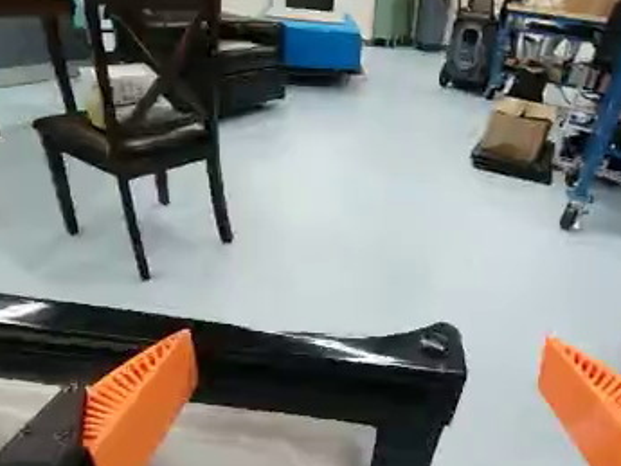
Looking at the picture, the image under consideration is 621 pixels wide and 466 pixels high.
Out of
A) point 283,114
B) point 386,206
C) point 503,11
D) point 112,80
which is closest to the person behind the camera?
point 112,80

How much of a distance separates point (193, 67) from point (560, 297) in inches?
59.97

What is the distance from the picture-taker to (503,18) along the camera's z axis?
418.1 centimetres

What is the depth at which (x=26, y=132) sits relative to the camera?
2.641 m

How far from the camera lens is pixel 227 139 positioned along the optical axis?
2766 millimetres

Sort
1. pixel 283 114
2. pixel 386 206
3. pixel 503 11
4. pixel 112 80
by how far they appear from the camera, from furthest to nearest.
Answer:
pixel 503 11
pixel 283 114
pixel 386 206
pixel 112 80

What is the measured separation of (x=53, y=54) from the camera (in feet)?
9.233

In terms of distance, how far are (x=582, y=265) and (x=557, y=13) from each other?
322.2cm

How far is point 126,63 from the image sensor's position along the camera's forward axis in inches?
53.51

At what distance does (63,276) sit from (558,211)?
2246mm

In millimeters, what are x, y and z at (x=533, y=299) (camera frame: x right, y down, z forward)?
(844, 254, 1510)

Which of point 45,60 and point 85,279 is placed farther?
point 45,60

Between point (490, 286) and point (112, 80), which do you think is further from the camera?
point (490, 286)

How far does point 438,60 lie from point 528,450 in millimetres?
6260

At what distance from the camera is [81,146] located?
147.6cm

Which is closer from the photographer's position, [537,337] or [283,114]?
[537,337]

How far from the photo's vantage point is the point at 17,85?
3.373 m

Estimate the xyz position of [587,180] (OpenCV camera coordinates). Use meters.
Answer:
(1.351, -0.256, 1.926)

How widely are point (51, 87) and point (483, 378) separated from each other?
362.0cm

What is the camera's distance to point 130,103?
139.4 cm

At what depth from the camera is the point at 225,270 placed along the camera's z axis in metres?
1.603

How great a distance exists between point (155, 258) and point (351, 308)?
74.1 cm

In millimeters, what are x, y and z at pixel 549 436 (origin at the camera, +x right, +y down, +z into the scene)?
(622, 532, 1018)
